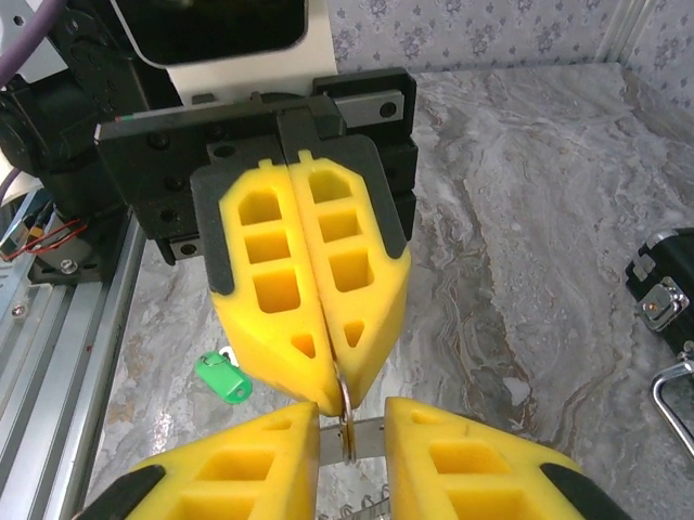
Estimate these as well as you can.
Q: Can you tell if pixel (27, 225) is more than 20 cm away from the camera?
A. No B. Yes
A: B
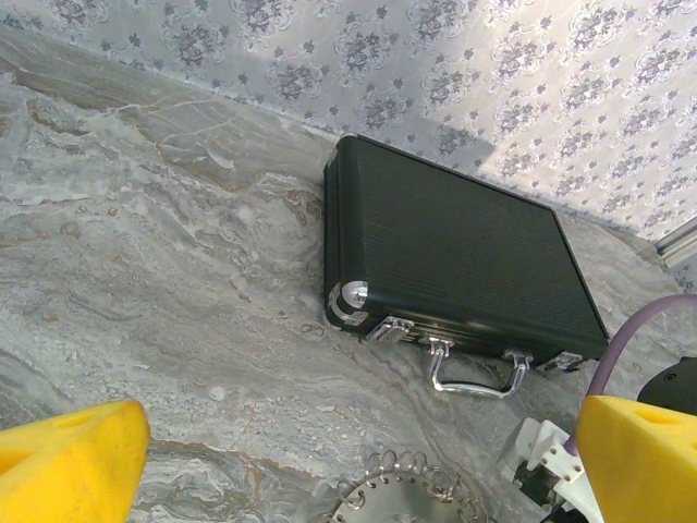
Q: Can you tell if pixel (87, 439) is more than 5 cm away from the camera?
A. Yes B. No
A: A
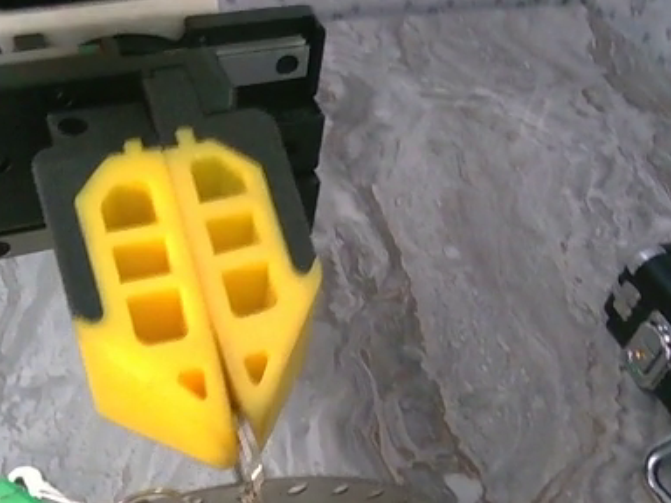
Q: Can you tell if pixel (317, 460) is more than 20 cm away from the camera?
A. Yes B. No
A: A
